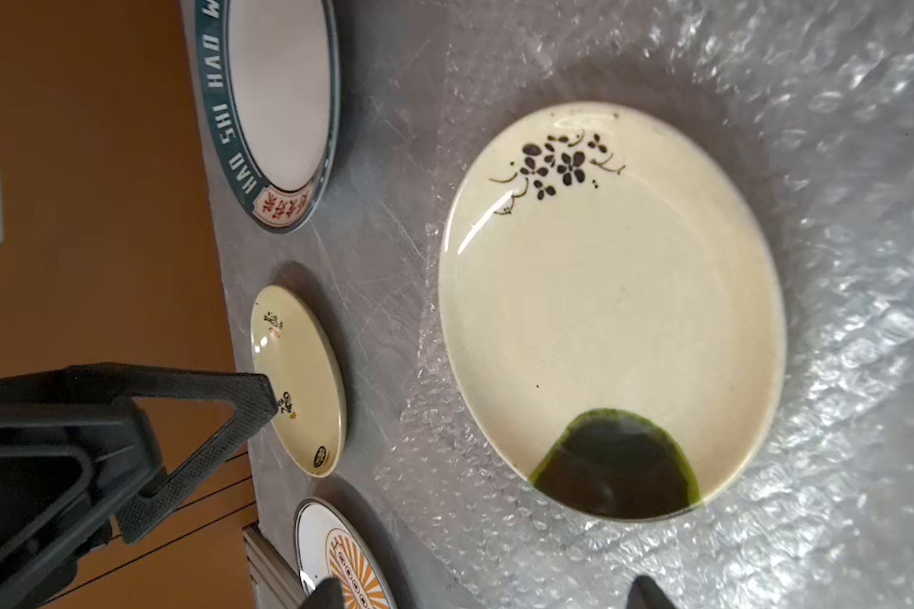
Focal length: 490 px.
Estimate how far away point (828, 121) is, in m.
0.143
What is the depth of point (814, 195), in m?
0.150
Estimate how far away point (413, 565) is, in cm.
37.0
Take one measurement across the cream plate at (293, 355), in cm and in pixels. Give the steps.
Real size ≈ 15.2 cm
Edges: (269, 286), (330, 472)
Size in pixels = √((330 − 269)² + (472 − 286)²) = 196 px
